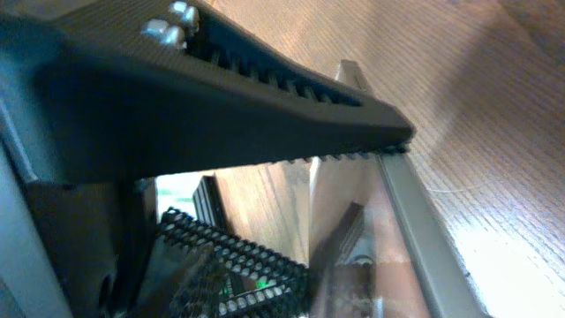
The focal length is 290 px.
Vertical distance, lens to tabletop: 211 millimetres.
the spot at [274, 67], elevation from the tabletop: 172 millimetres.
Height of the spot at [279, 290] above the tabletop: 137 millimetres.
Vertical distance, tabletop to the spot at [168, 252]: 175 millimetres.
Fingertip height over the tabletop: 152 millimetres.
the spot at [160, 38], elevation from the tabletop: 201 millimetres.
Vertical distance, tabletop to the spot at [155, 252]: 179 millimetres.
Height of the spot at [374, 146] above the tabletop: 151 millimetres.
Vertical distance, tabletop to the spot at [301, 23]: 0 millimetres.
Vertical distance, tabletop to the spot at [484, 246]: 0 millimetres.
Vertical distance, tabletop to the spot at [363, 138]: 155 millimetres.
